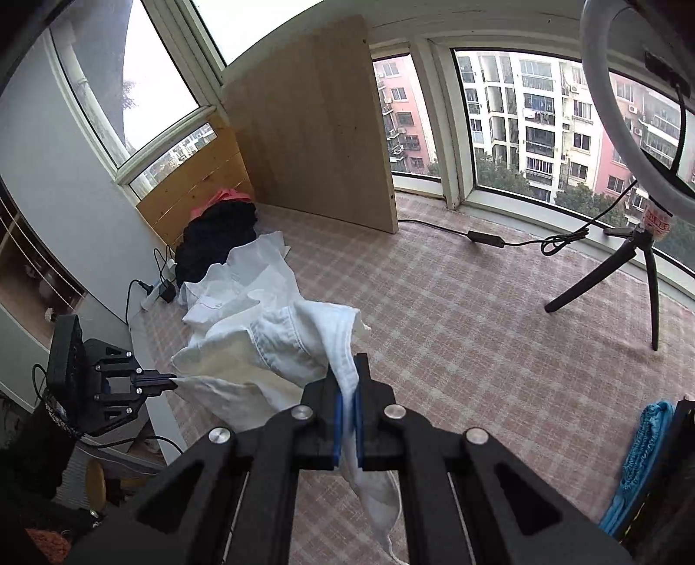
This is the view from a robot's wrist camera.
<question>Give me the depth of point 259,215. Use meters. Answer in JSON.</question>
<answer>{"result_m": 0.765}</answer>
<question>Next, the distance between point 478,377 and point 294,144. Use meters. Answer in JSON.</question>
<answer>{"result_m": 0.560}</answer>
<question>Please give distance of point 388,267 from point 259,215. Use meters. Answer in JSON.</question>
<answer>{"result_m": 0.499}</answer>
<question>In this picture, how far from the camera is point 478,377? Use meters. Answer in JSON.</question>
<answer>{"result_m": 0.286}</answer>
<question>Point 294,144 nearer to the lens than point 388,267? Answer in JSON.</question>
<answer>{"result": false}</answer>
